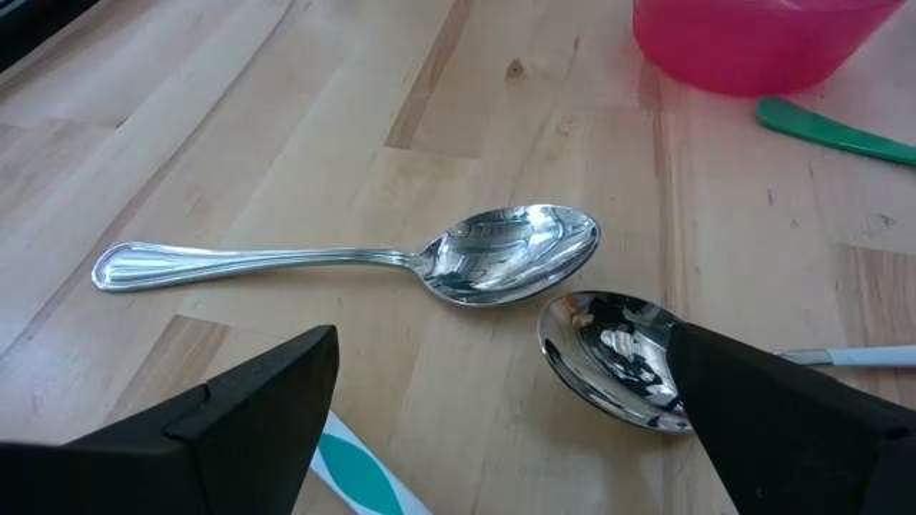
Q: For alignment with the spoons located at x=359, y=258, is a left correction of the hand required?
A: yes
Q: Tell me the distance from the camera to the spoons located at x=359, y=258.
A: 16.8cm
